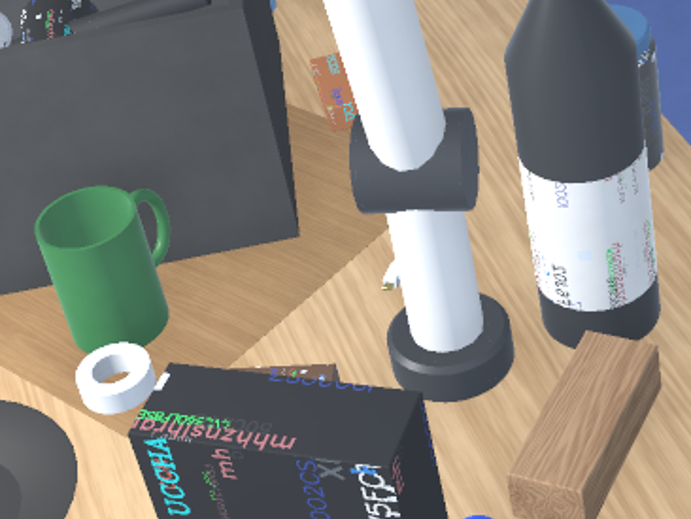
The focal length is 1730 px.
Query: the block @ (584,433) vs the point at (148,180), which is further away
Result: The point at (148,180).
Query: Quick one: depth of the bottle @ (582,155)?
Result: About 113.1 centimeters.
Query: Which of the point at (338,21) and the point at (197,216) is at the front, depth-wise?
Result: The point at (338,21).
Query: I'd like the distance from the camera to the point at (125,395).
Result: About 127.8 centimeters.
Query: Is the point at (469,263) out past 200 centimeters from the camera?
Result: No.
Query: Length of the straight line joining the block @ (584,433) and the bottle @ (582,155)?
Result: About 18.2 centimeters.
